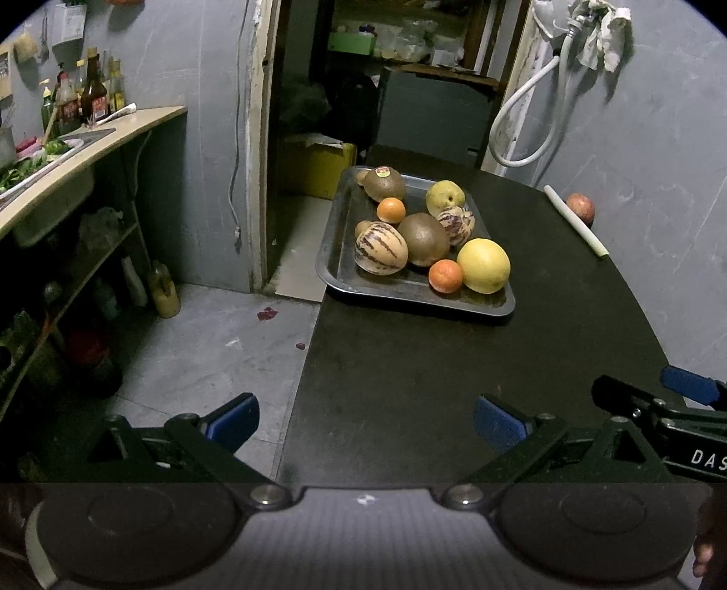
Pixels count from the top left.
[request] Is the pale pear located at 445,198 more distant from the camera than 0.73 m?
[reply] No.
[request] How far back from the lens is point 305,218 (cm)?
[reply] About 177.3 cm.
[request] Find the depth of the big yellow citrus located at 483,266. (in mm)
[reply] About 324 mm.
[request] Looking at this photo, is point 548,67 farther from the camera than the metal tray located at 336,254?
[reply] Yes.
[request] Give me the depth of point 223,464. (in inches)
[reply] About 2.6 in.
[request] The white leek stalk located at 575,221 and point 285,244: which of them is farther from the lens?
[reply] Point 285,244.
